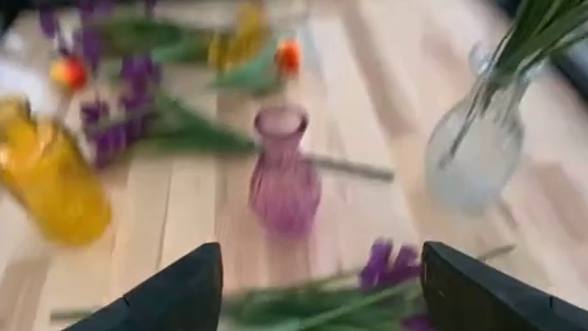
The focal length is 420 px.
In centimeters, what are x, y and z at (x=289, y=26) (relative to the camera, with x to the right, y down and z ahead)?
(-0.7, -20.2, 62.6)

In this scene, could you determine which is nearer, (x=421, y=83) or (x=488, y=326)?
(x=488, y=326)

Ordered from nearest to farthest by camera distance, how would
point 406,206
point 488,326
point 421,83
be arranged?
point 488,326 → point 406,206 → point 421,83

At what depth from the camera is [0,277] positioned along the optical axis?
344mm

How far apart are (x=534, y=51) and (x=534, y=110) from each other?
0.736ft

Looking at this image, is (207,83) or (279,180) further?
(207,83)

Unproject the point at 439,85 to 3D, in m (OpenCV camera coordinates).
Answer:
(0.172, -0.093, 0.507)

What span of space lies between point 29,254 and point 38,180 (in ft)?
0.318

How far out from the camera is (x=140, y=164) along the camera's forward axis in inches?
17.07

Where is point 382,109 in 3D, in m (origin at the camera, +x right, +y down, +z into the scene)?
(0.099, -0.062, 0.480)

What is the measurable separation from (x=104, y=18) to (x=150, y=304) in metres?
0.637

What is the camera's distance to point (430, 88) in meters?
0.505

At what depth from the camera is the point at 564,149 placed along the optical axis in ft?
1.393

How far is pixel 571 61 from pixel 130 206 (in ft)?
1.709

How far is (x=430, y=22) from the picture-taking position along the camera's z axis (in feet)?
2.017

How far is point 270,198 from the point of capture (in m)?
0.333

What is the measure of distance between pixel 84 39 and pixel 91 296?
0.393 metres

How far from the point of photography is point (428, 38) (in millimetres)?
586

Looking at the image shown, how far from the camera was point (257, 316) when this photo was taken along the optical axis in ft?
0.987

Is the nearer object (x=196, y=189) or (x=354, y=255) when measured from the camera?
(x=354, y=255)

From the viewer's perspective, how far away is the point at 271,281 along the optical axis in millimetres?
332

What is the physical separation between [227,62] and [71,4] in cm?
36.7

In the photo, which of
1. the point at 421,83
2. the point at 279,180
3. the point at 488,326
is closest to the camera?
the point at 488,326
